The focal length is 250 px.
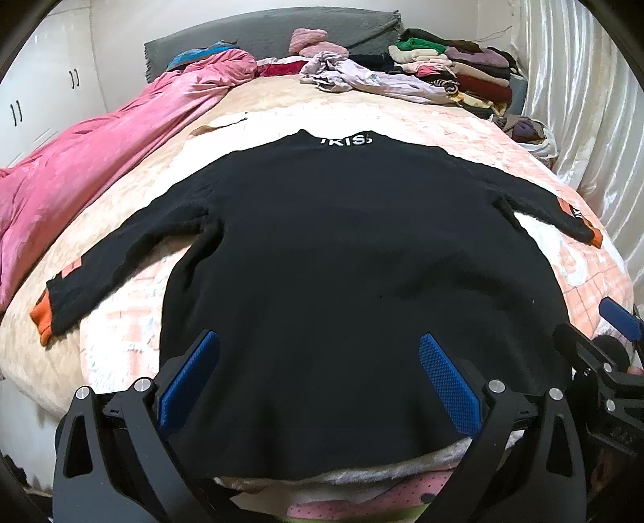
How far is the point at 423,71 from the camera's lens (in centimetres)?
117.9

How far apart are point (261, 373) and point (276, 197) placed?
0.19 metres

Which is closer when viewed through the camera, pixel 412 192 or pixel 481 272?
pixel 481 272

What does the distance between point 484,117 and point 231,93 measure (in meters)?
1.65

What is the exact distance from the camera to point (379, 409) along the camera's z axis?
0.15 m

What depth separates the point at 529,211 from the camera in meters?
0.27

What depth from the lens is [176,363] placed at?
0.08 meters

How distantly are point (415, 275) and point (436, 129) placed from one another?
19.53 inches

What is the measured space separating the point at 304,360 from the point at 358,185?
8.59 inches

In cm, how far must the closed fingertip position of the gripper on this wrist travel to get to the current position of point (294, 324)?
5.3

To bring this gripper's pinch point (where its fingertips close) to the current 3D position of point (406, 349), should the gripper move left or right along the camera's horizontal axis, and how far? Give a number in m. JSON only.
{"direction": "right", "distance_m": 0.065}

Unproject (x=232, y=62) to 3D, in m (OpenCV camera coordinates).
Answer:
(-0.519, -1.201, 1.030)

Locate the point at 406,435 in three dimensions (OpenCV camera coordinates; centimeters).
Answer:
(6.0, 11.8, 13.4)

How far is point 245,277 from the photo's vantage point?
0.643ft

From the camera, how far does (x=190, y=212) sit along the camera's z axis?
0.24 metres

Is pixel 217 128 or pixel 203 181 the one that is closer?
pixel 203 181

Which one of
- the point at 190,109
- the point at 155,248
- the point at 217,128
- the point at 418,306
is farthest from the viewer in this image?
the point at 190,109

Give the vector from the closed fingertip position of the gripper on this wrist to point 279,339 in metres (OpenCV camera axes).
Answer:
(-0.030, 0.020, 0.043)

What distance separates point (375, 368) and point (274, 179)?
246mm

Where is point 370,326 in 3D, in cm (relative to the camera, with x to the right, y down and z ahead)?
(3.8, 4.6, 17.9)

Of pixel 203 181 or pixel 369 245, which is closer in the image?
pixel 369 245

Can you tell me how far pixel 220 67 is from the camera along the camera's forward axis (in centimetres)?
93.8

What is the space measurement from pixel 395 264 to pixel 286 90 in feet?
3.25

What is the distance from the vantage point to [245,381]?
0.516 ft

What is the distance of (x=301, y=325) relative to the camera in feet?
0.59

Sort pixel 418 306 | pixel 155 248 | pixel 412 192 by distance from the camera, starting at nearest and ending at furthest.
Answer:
1. pixel 418 306
2. pixel 155 248
3. pixel 412 192

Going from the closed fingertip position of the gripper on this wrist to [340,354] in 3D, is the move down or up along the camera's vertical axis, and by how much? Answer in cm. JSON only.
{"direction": "down", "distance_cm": 2.9}
